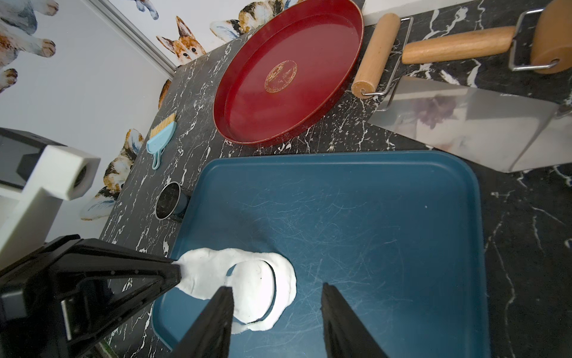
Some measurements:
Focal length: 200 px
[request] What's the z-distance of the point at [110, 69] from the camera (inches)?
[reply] 24.5 inches.
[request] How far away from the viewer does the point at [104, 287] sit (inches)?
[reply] 6.8 inches.
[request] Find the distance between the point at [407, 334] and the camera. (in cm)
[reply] 16.0 centimeters.
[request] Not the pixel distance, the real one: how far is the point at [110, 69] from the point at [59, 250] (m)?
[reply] 0.696 meters.
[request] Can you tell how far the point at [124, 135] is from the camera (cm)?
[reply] 65.7 centimeters.
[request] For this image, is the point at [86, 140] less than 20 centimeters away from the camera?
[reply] No.
